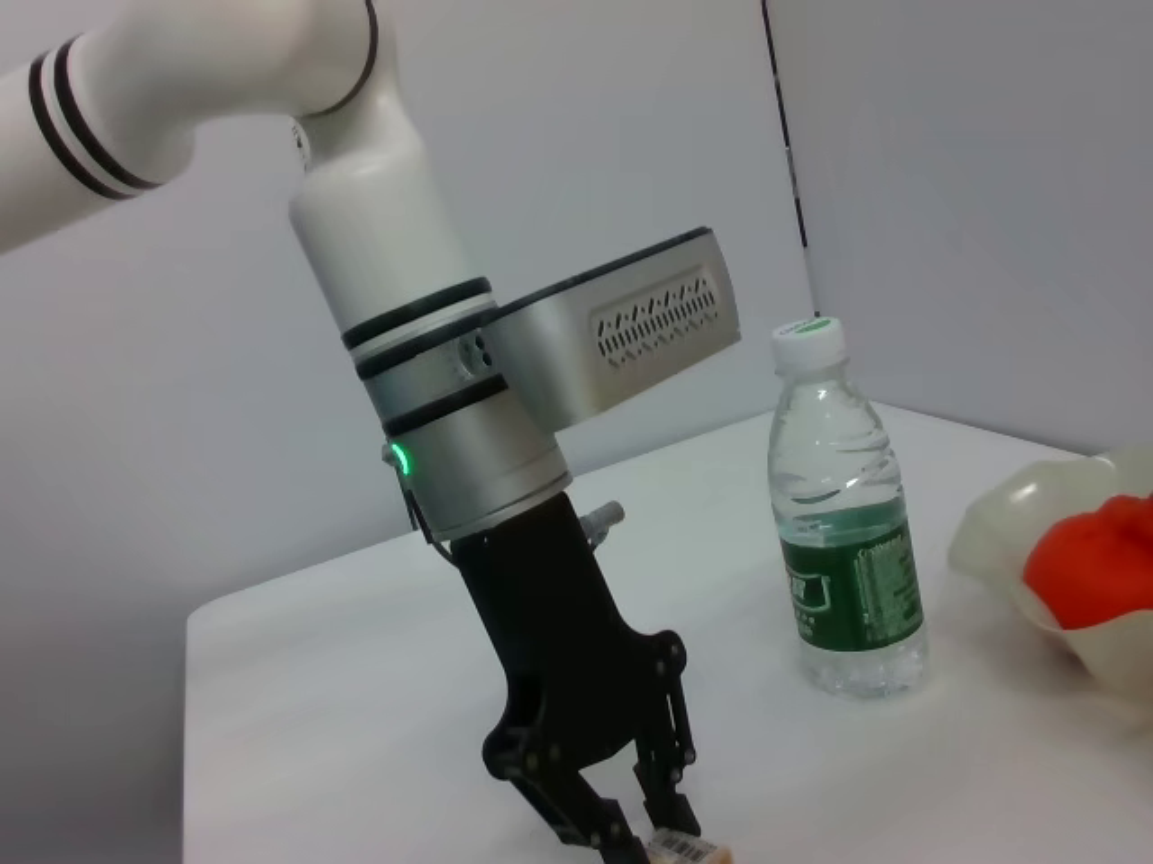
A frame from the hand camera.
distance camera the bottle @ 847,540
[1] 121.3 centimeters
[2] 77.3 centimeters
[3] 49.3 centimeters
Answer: [3] 49.3 centimeters
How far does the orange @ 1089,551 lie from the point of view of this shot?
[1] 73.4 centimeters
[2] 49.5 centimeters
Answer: [2] 49.5 centimeters
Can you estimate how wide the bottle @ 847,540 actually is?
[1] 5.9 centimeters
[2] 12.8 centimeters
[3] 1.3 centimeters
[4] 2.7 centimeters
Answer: [1] 5.9 centimeters
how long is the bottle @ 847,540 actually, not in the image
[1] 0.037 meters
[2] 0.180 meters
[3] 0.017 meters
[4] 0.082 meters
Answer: [2] 0.180 meters
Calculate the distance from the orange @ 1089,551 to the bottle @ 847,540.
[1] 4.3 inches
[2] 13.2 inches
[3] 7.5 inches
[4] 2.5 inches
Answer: [1] 4.3 inches
